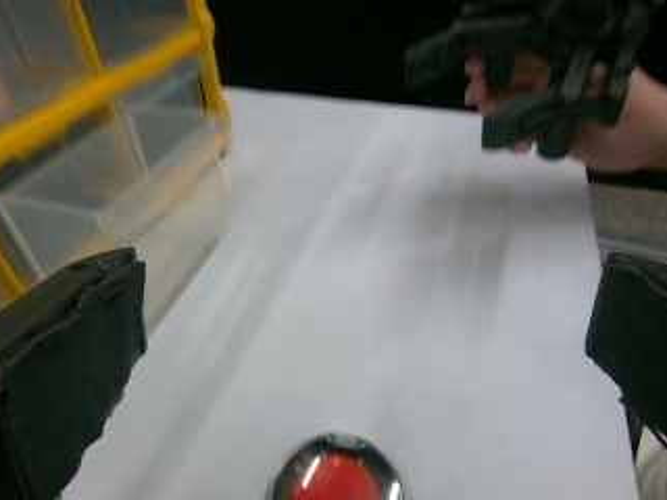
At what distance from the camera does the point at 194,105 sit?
16.00 inches

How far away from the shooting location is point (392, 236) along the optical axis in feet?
1.176

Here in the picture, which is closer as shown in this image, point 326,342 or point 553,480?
point 553,480

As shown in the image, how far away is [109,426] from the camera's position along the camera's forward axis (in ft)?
0.789

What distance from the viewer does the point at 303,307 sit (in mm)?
304

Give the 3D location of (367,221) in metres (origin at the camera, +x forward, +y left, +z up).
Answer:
(0.373, -0.028, 0.023)

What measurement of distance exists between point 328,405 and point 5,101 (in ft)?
0.810

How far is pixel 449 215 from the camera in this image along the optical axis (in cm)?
37.7

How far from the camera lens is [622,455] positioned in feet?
0.743

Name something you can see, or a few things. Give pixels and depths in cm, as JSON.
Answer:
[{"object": "disc", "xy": [336, 480], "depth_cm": 21.0}]

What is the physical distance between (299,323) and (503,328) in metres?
0.130

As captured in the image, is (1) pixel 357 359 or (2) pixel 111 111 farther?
(2) pixel 111 111

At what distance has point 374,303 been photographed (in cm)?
30.5

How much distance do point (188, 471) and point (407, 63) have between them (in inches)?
10.80

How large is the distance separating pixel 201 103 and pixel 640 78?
34.6cm

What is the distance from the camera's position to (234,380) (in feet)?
0.857

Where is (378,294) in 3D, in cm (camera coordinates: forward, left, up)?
(31.2, -3.1, -3.1)

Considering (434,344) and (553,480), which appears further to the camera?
(434,344)
